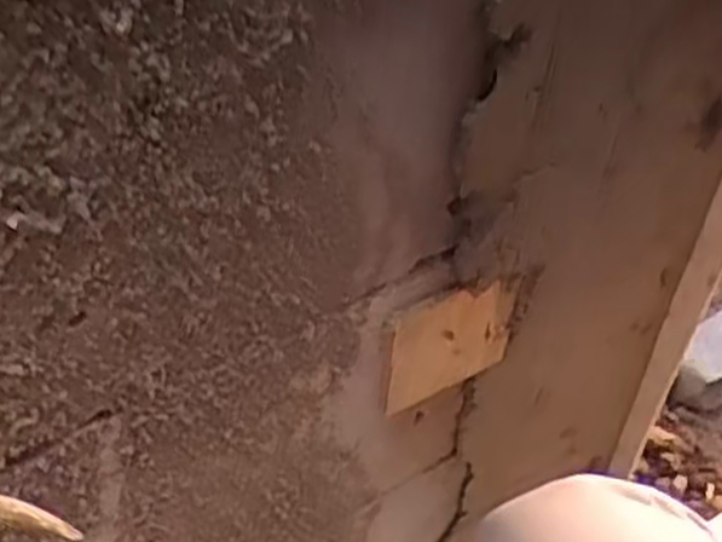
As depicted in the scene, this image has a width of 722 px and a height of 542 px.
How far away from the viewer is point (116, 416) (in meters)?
0.421

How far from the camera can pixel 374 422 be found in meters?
0.565

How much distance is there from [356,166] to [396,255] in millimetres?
85

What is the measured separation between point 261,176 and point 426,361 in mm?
205

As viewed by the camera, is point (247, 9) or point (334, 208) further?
point (334, 208)

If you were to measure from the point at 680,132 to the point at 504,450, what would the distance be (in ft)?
0.988

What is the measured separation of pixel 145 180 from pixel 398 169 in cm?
12.8

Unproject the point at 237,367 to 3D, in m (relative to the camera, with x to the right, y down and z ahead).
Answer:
(-0.057, 0.045, 0.446)

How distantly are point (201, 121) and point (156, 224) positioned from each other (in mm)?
46

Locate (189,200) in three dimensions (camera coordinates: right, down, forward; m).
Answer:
(-0.065, -0.027, 0.364)

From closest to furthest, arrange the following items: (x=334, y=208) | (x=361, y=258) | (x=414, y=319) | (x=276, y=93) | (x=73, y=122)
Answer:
(x=73, y=122) < (x=276, y=93) < (x=334, y=208) < (x=361, y=258) < (x=414, y=319)

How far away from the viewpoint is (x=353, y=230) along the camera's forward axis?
443 millimetres

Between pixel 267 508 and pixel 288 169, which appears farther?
pixel 267 508

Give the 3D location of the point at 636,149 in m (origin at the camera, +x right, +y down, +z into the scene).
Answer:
(0.131, -0.058, 0.460)

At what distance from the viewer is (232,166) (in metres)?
0.366

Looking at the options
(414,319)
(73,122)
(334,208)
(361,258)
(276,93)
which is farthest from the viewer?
(414,319)

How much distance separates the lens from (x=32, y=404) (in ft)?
1.275

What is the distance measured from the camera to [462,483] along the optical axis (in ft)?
2.206

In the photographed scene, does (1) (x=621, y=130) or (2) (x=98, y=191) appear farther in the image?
(1) (x=621, y=130)

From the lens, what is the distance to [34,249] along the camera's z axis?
1.103 feet

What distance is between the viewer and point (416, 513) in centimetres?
67.4

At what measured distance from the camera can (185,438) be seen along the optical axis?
1.514ft

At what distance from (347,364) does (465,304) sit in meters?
0.073
